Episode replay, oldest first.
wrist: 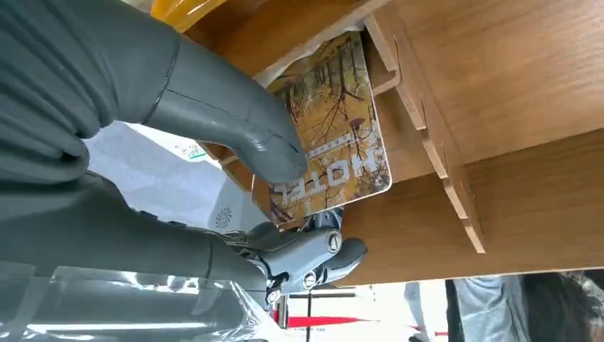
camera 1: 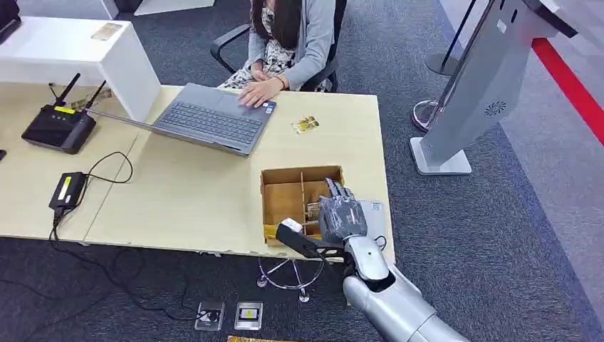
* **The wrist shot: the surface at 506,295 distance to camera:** 0.643 m
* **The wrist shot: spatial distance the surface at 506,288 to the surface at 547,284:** 0.087 m
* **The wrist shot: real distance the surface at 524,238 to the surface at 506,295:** 0.601 m
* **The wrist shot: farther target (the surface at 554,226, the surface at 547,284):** the surface at 547,284
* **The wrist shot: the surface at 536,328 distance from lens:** 0.622 m
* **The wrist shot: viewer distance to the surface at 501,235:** 0.181 m
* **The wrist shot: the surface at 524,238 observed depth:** 0.173 m
